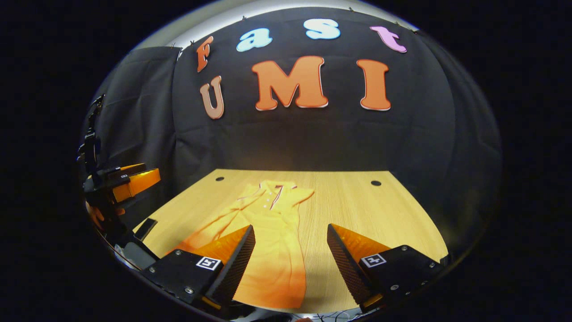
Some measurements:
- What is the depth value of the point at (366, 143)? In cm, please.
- 61.9 cm or so.
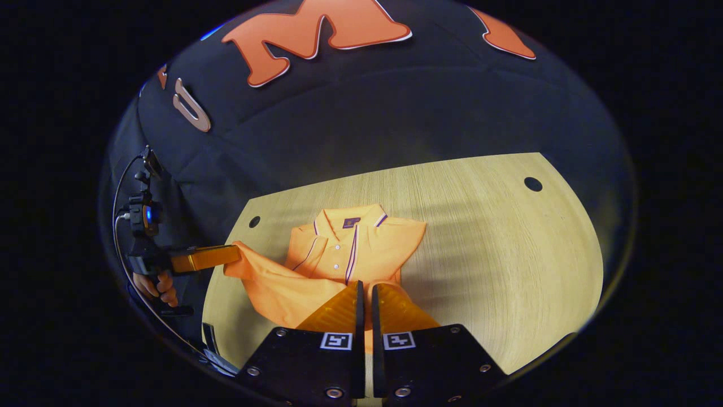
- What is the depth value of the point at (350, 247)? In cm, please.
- 33.2 cm or so.
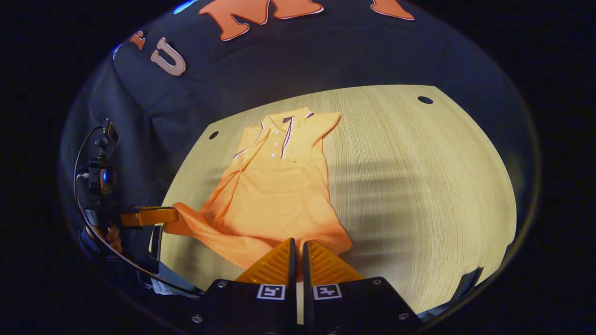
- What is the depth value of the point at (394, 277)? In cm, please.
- 13.8 cm or so.
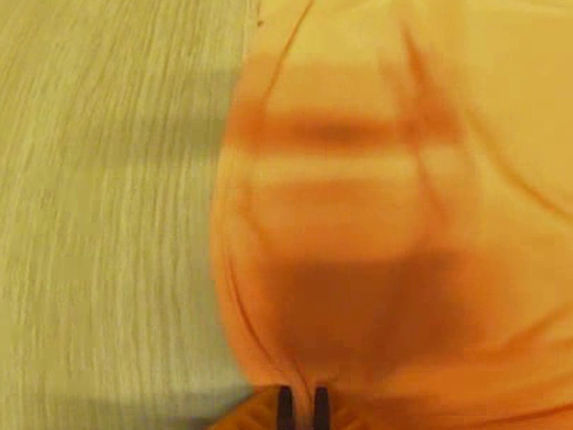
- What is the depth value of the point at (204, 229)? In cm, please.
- 17.1 cm or so.
